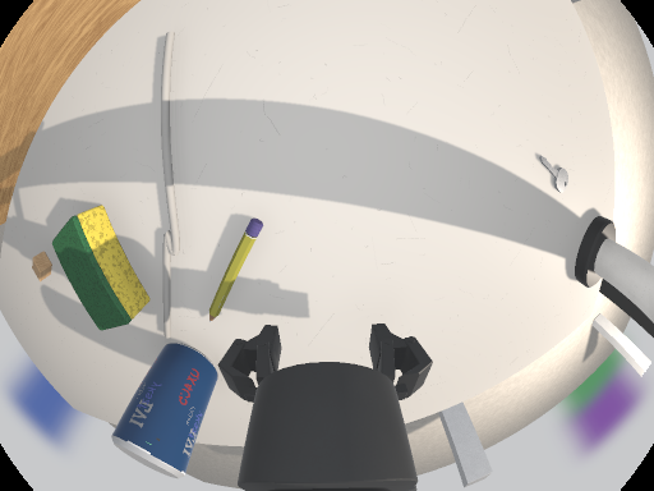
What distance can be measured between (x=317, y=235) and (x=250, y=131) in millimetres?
78

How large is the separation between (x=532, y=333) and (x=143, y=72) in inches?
18.30

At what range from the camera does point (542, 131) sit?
0.399ft

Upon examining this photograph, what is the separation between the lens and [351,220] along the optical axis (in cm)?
14.9

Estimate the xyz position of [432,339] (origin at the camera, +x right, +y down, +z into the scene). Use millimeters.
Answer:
(96, 86, 191)

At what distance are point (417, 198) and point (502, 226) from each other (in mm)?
83

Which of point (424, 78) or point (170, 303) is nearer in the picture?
point (424, 78)

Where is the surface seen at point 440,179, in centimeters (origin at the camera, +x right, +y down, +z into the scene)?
(7.4, -4.3, 14.0)

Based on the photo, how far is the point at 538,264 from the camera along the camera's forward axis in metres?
0.167

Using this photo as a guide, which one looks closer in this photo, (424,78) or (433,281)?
(424,78)

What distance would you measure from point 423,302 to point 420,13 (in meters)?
0.215

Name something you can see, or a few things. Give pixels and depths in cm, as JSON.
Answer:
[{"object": "can", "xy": [167, 411], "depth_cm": 12.2}, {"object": "pencil", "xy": [235, 266], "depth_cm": 15.0}, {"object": "sponge", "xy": [100, 269], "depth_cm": 12.2}, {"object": "key", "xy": [557, 174], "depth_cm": 13.1}]

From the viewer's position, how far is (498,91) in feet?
0.373

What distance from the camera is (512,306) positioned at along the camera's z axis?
0.602 ft

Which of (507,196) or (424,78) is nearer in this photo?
(424,78)

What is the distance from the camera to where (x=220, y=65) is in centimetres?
10.9

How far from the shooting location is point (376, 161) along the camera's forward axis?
0.136 metres

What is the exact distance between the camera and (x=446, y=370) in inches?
8.35
